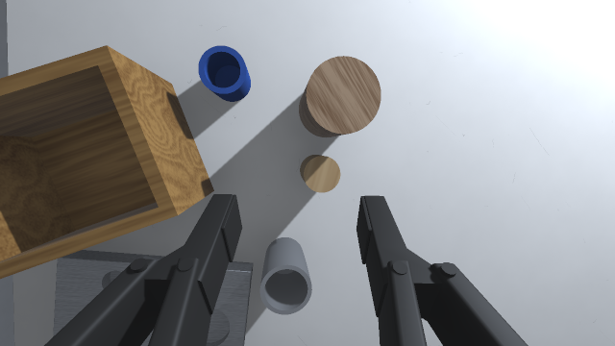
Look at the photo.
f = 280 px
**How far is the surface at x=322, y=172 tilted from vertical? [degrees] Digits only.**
90

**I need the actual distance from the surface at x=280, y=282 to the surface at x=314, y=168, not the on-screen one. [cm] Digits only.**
10.2

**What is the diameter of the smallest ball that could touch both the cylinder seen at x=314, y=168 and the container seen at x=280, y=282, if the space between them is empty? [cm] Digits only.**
5.1

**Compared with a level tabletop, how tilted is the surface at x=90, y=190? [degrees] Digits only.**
0

